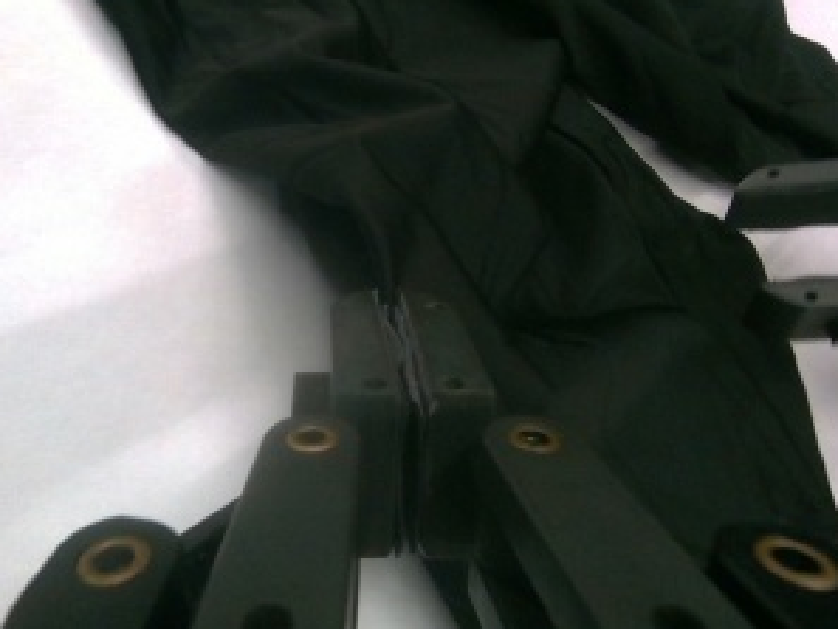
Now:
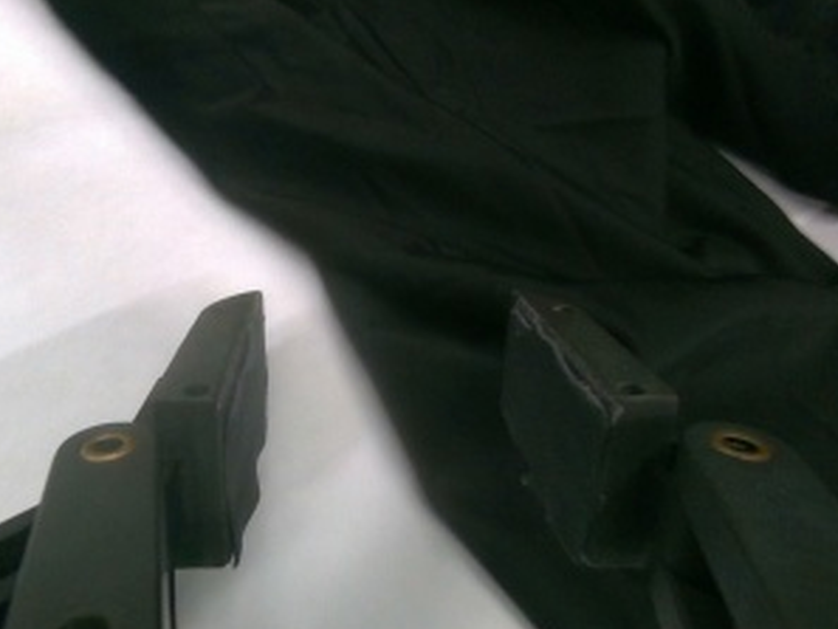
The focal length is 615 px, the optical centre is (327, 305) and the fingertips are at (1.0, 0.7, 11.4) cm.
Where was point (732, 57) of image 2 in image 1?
[640, 59]
